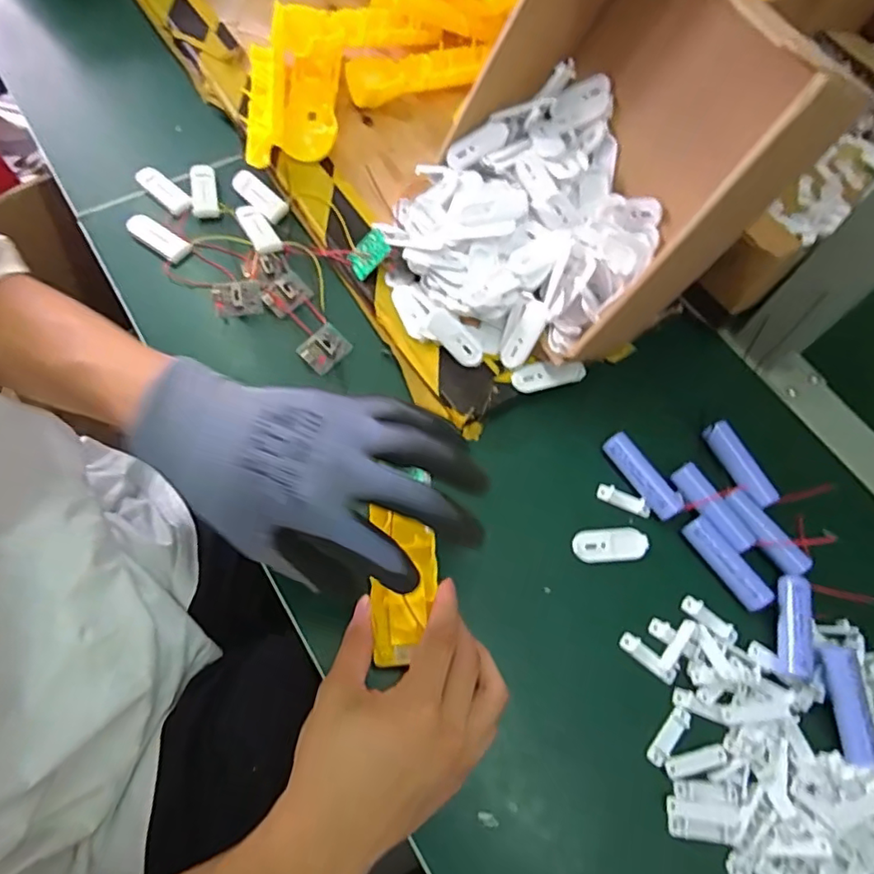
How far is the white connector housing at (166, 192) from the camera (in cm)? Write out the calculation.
Opposite edges: (139, 170), (188, 213)
True size ≈ 5.6 cm
Size in pixels = √((188 - 139)² + (213 - 170)²) = 65 px
Focal length ≈ 580 px
Depth = focal length × true size / size in pixels = 580 × 5.6 / 65 = 50.0 cm
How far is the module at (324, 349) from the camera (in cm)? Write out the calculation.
Opposite edges: (307, 365), (341, 333)
True size ≈ 3.6 cm
Size in pixels = √((341 - 307)² + (365 - 333)²) = 47 px
Depth = focal length × true size / size in pixels = 580 × 3.6 / 47 = 44.4 cm
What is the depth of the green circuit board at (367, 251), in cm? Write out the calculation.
Opposite edges: (386, 237), (353, 275)
True size ≈ 4.0 cm
Size in pixels = √((386 - 353)² + (275 - 237)²) = 50 px
Depth = focal length × true size / size in pixels = 580 × 4.0 / 50 = 46.4 cm
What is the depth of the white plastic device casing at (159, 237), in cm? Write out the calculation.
Opposite edges: (127, 220), (186, 258)
True size ≈ 5.8 cm
Size in pixels = √((186 - 127)² + (258 - 220)²) = 70 px
Depth = focal length × true size / size in pixels = 580 × 5.8 / 70 = 48.1 cm
